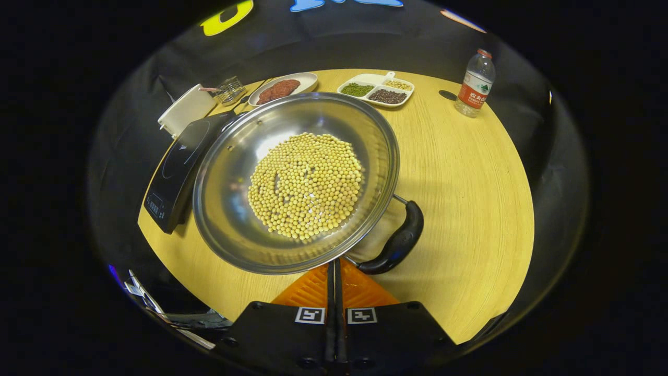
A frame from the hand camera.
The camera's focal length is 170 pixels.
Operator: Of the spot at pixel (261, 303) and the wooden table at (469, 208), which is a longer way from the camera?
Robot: the wooden table at (469, 208)
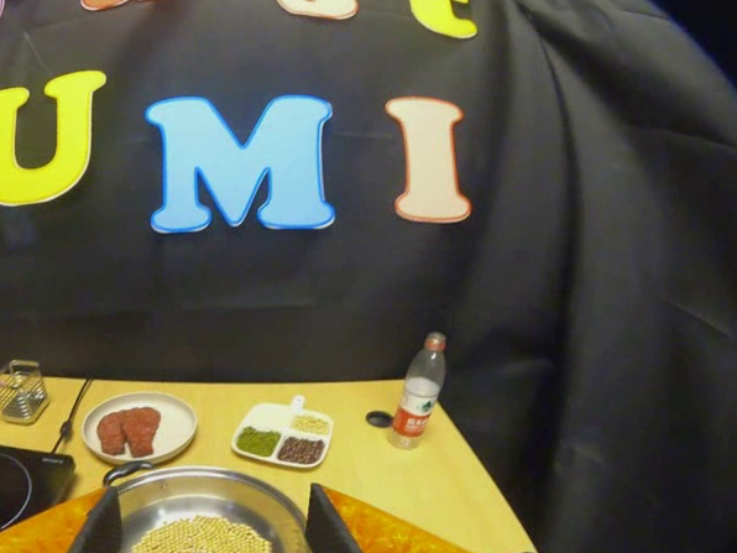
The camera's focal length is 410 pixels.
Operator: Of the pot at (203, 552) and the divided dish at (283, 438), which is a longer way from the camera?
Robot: the divided dish
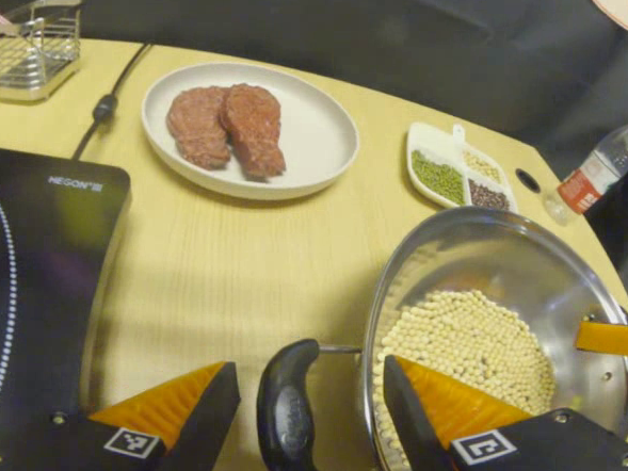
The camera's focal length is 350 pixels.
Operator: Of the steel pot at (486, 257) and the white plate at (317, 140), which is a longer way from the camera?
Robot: the white plate
